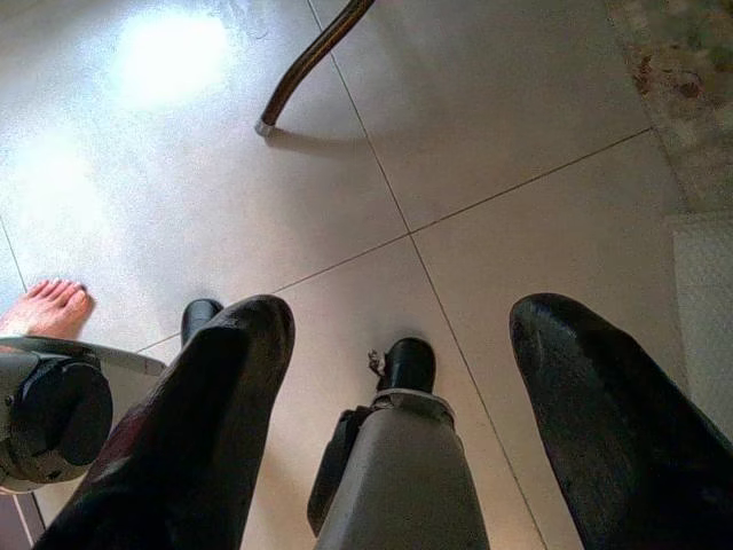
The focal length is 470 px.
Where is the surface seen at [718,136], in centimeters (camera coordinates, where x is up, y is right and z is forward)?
(17.5, 45.6, 59.2)

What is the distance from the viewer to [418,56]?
625mm

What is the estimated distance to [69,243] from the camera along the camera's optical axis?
0.693 metres

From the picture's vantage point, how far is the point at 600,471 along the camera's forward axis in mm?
69

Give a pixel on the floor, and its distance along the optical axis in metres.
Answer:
(126, 252), 0.680 metres

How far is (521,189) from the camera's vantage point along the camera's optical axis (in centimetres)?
61.4

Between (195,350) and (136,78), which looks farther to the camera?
(136,78)

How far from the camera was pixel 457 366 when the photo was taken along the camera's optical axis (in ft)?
2.048

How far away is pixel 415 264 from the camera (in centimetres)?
62.9

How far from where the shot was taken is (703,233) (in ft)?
1.931

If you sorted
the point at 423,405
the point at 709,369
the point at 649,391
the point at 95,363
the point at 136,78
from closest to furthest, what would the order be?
the point at 649,391
the point at 95,363
the point at 423,405
the point at 709,369
the point at 136,78

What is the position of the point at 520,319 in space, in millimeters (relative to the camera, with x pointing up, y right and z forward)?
(-10, 34, 101)

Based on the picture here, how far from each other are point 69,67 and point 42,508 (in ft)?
2.198

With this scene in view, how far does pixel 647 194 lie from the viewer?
0.599m

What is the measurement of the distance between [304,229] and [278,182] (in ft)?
0.248

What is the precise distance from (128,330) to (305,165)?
0.353m

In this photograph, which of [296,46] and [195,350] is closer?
[195,350]

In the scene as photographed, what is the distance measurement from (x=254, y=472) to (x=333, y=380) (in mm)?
571
